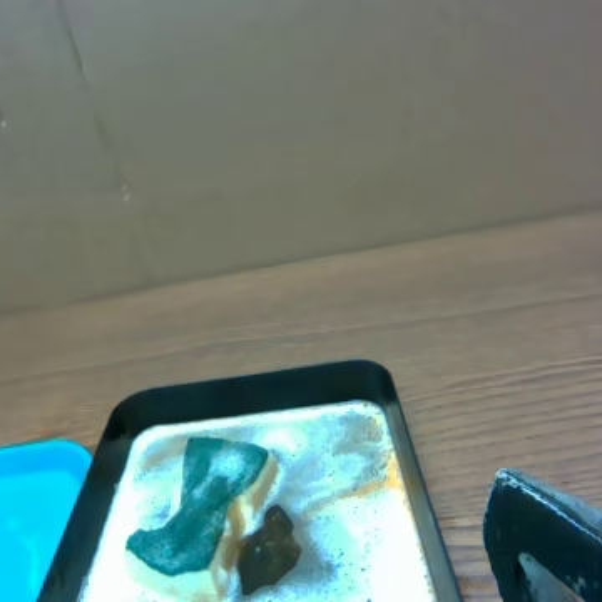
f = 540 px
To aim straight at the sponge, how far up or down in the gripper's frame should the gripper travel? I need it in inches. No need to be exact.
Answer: 6 inches down
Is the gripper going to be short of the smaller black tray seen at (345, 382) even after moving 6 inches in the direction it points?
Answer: yes
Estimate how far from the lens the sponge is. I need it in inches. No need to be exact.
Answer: 10 inches
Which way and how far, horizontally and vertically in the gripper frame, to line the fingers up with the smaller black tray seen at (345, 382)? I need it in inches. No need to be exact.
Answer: 3 inches right; 5 inches down
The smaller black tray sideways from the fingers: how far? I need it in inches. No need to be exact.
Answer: 3 inches right
